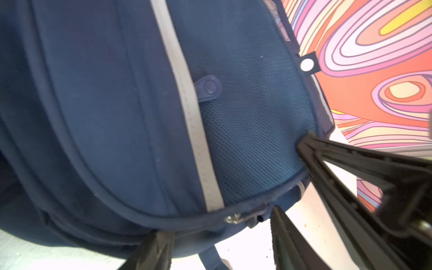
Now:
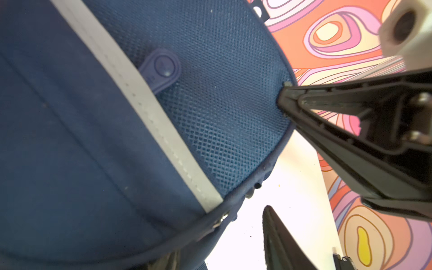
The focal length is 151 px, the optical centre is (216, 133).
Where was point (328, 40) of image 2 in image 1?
[403, 98]
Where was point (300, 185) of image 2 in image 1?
[326, 234]
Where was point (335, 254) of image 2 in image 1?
out of view
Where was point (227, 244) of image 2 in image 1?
[246, 249]
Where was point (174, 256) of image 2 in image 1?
on the gripper
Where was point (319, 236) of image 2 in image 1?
out of view
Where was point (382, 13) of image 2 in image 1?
out of view
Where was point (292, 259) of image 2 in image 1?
on the gripper
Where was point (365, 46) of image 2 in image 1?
out of view
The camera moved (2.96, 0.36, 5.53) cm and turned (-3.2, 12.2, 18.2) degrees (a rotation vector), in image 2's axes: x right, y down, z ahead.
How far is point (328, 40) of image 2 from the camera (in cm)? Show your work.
Same point in image 1: (403, 98)
Lens distortion: small, but non-square pixels can throw off triangulation
Depth ~ 49.0 cm
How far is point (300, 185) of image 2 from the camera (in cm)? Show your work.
Same point in image 1: (326, 234)
Lens distortion: small, but non-square pixels can throw off triangulation
Depth ~ 39.8 cm
